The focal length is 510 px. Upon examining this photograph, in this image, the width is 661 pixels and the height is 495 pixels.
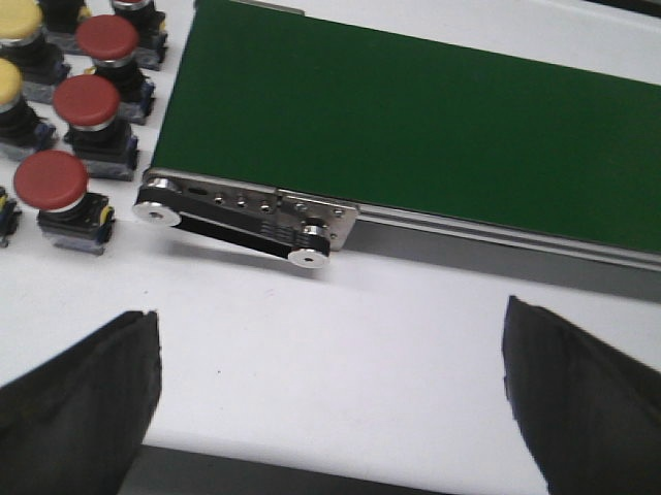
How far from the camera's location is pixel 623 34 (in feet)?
1.74

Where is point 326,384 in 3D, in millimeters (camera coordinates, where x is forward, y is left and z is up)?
(329, 3, -104)

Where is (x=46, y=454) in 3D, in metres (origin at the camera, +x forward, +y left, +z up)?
(0.065, 0.036, -0.029)

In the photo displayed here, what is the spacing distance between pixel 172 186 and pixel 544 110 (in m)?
0.26

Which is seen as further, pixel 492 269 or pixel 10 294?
pixel 492 269

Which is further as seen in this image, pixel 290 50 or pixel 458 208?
pixel 290 50

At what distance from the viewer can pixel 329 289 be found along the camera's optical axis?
0.36 meters

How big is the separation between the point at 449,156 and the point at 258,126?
12.7cm

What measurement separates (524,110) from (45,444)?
14.36 inches

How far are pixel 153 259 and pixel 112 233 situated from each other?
0.113ft

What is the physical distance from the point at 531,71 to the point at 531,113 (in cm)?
4.1

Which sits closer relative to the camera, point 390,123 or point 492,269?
point 390,123

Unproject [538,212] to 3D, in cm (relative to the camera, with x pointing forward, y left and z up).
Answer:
(32.8, -13.4, 0.8)

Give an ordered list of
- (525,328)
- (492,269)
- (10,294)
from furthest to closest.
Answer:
1. (492,269)
2. (10,294)
3. (525,328)

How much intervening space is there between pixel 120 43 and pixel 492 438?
0.35 meters

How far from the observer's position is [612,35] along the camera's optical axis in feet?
1.73

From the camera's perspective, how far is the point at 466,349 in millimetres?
354

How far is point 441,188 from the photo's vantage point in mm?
326

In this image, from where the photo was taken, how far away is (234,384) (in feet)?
1.05

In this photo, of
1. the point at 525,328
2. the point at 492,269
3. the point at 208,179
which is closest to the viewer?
the point at 525,328

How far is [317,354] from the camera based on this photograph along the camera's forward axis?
1.105ft

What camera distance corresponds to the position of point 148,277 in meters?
0.34

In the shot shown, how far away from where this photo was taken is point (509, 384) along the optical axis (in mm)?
102
